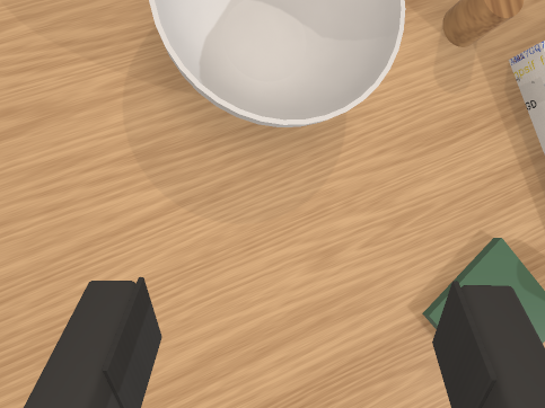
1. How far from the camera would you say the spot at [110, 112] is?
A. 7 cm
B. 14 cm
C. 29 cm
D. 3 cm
C
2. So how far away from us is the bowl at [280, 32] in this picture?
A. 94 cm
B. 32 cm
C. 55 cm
B
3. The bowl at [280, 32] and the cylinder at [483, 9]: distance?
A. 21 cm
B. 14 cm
B
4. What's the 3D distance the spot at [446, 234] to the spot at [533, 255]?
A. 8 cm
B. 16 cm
A
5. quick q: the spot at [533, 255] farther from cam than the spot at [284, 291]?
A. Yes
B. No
A
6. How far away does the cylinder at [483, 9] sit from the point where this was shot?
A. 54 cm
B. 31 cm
B
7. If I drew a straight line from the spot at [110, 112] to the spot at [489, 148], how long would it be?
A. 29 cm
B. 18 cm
A
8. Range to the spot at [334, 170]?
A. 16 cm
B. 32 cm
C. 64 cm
B
